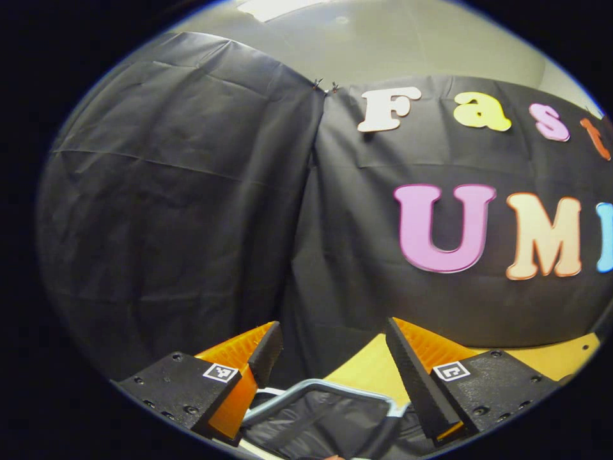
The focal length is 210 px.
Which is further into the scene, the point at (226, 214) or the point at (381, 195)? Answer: point at (381, 195)
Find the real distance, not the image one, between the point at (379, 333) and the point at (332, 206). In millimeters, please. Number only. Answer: 608
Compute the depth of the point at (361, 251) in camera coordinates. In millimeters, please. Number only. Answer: 727
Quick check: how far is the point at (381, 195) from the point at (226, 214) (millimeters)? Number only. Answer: 511
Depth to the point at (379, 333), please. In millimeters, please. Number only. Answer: 675
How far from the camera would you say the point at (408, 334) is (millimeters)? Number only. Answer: 103
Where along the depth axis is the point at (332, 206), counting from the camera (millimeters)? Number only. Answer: 795
